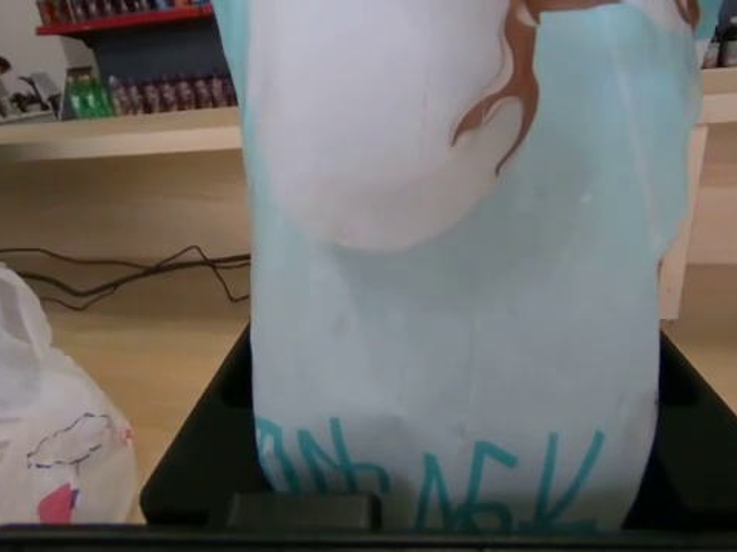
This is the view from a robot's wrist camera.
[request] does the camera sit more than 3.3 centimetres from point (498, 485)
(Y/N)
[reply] Y
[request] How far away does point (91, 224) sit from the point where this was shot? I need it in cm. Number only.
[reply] 67.9
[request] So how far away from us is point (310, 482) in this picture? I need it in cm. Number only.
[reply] 7.5
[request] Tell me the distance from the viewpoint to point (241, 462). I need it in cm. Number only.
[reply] 7.5
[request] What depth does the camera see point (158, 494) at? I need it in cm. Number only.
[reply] 7.1
